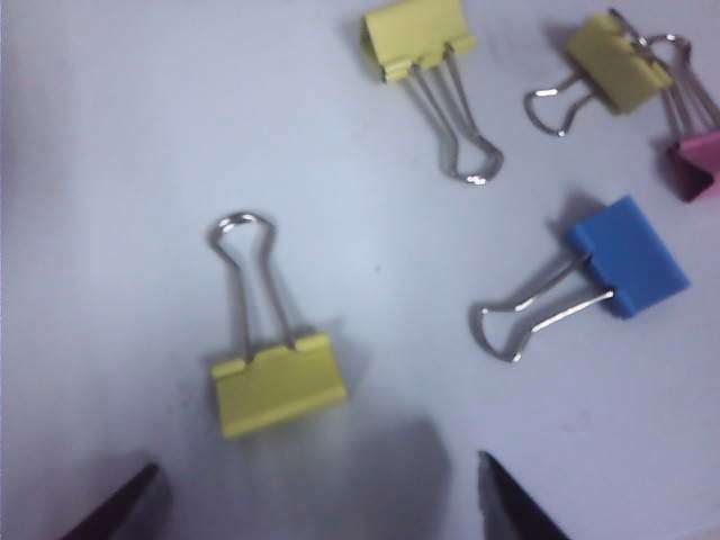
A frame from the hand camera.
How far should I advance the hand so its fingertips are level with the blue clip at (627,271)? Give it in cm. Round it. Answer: Estimated 4 cm.
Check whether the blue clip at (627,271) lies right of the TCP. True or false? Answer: true
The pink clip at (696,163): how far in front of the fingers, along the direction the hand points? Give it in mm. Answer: I'd say 57 mm.
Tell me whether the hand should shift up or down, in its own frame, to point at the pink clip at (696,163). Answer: You'd move up.
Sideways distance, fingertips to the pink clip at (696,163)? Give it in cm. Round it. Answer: Close to 9 cm to the right.
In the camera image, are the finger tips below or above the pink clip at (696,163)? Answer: The finger tips appear below the pink clip at (696,163) in the camera image.
